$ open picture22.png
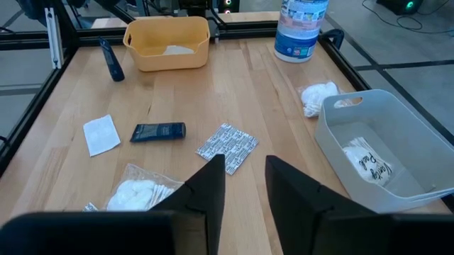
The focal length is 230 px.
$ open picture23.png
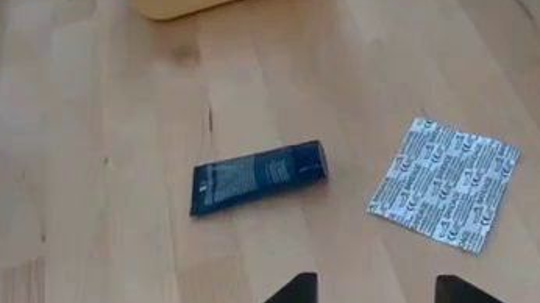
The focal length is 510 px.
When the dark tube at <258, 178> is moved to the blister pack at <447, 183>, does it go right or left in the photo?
right
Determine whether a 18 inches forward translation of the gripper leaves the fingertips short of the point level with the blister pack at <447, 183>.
no
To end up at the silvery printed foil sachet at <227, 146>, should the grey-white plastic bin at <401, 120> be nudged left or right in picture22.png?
left
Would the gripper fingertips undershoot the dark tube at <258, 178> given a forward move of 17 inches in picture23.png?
no
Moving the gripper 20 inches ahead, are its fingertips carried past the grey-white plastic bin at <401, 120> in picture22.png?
yes
